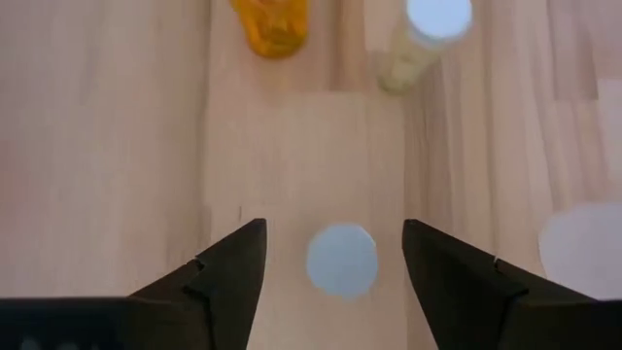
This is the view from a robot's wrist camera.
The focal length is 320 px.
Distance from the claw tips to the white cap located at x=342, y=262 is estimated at 1.2cm.
